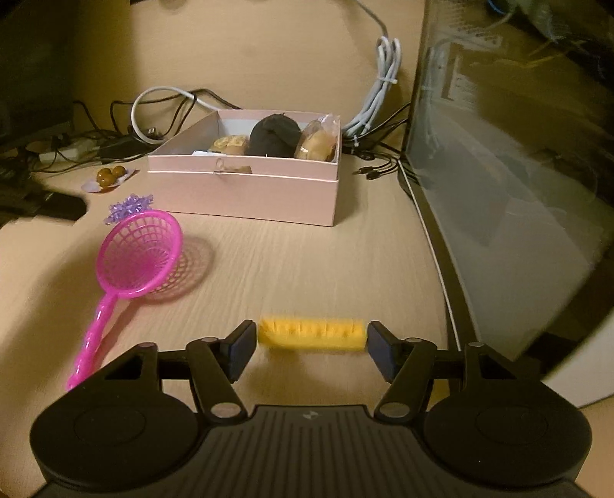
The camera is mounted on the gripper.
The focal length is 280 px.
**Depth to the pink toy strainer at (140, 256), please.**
About 0.218 meters

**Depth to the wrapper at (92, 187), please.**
About 0.335 meters

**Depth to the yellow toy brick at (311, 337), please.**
About 0.148 meters

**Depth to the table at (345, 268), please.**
About 0.240 meters

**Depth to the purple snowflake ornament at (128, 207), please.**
About 0.287 meters

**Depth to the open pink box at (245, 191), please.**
About 0.262 meters

